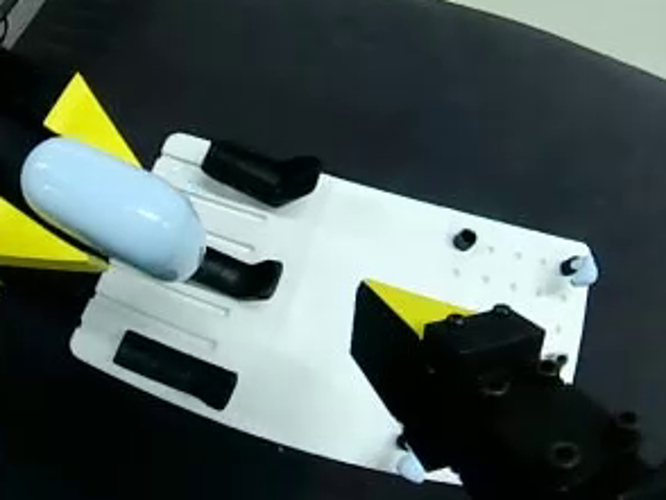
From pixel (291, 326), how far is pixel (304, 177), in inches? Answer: 3.3
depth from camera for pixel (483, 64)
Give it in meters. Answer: 0.334
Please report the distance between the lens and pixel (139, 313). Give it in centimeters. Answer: 25.6
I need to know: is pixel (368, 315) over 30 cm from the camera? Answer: No
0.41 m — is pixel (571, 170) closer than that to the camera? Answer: Yes
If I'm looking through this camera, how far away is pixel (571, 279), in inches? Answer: 10.5
